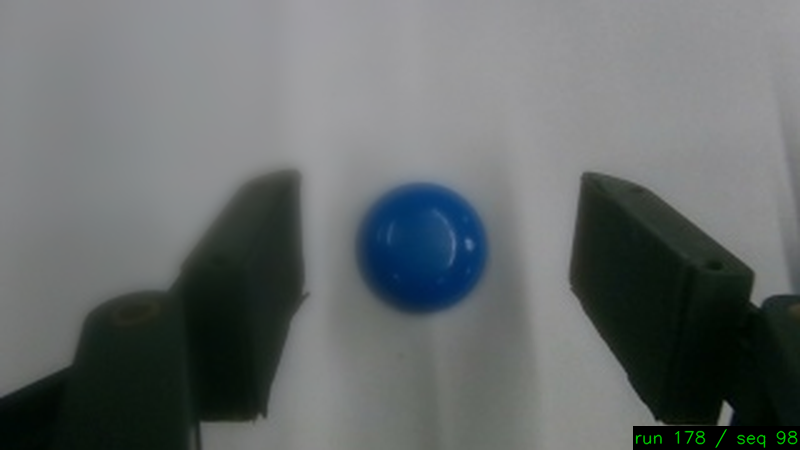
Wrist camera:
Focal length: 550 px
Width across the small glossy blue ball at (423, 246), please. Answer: Somewhere near 2.9 cm.
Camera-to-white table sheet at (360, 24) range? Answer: Roughly 13.5 cm from the viewpoint.
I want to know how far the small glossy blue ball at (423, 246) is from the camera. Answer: The camera is 12.2 cm from the small glossy blue ball at (423, 246).
